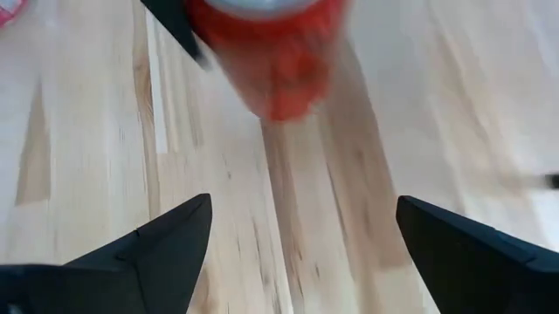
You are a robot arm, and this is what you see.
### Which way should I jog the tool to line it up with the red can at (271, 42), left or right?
left

